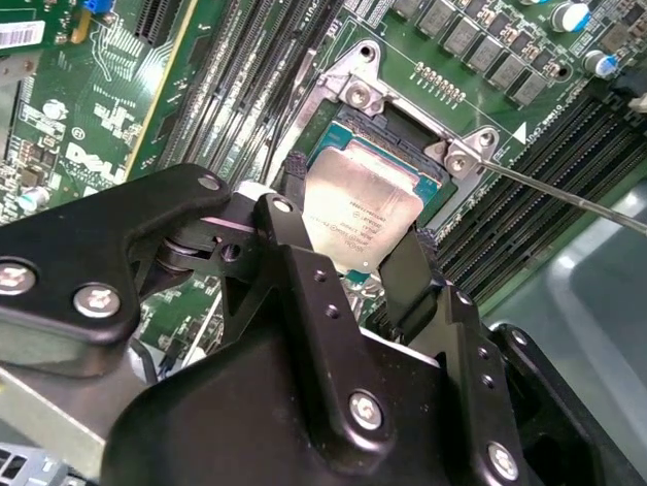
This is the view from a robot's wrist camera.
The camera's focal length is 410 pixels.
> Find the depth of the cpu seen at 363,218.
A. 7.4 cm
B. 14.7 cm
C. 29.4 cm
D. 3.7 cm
B
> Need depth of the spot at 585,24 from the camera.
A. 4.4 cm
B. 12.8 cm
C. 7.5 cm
B
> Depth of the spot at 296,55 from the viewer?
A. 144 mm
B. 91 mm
A
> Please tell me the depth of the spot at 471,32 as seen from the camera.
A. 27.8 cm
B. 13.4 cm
B
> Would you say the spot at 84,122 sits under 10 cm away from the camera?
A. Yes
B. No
B
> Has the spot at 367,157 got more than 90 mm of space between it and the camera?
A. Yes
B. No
A
